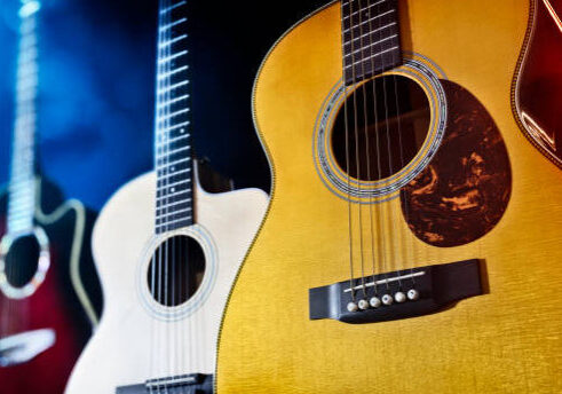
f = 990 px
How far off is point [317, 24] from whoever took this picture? 1.039 meters.
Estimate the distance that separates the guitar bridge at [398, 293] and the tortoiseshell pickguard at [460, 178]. 0.120 meters.
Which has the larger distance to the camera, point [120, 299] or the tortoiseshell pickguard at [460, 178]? Point [120, 299].
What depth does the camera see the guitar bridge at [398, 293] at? 0.857 meters.
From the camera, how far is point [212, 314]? 1.062 meters.
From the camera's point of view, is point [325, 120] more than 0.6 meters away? Yes.
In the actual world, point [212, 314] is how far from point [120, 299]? 0.143 meters.
